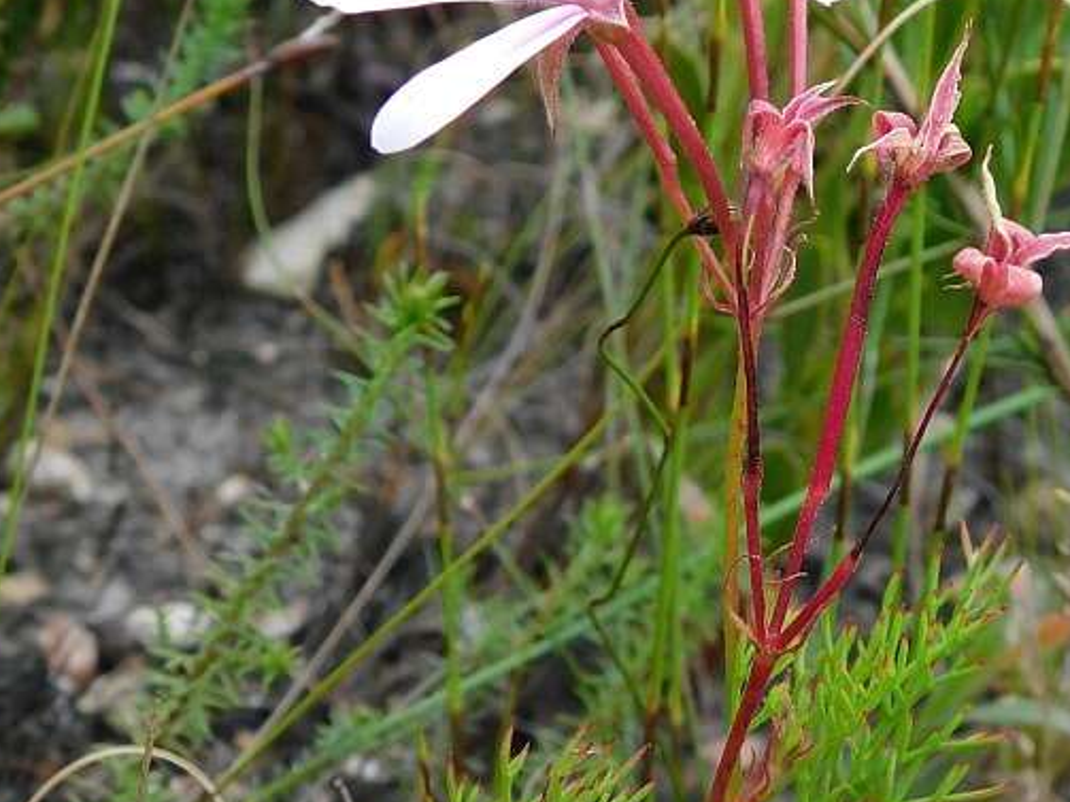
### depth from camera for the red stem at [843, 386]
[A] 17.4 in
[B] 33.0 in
[A] 17.4 in

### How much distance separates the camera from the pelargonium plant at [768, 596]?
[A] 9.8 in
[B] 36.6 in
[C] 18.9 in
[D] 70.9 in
[C] 18.9 in

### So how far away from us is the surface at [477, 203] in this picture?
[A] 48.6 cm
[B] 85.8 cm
[B] 85.8 cm

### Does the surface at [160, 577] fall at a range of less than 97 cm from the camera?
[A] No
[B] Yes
[B] Yes

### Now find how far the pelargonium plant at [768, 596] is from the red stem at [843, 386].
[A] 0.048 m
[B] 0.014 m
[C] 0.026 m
[A] 0.048 m

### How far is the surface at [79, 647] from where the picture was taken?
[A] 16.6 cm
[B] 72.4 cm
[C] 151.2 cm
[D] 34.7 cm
[B] 72.4 cm

